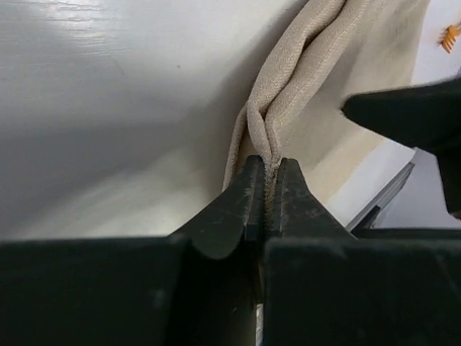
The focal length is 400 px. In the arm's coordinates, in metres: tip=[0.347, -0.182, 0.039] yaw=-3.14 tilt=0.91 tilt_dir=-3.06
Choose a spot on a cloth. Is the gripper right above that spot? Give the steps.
Cloth: at (361, 54)
Going straight down, the gripper lands at: (266, 158)
Error right in the image: about 0.107 m
Error up in the image: about -0.025 m, after correcting for the viewing angle (in raw pixels, the point is above the landing spot)
Image right, in the arm's axes = (cos(yaw), sin(yaw)) = (cos(-3.14), sin(-3.14)) = (-1.000, -0.002)
Image up, in the arm's axes = (-sin(yaw), cos(yaw)) = (0.002, -1.000)
Move = error right * image right + error up * image up = 0.107 * (-1.000, -0.002) + (-0.025) * (0.002, -1.000) = (-0.107, 0.025) m
Goal = tip + move = (0.347, -0.182) + (-0.107, 0.025) = (0.240, -0.157) m
Length of the move = sqrt((-0.107)^2 + 0.025^2) = 0.110 m
Lined up (within 0.02 m)? 0.110 >= 0.02, so no
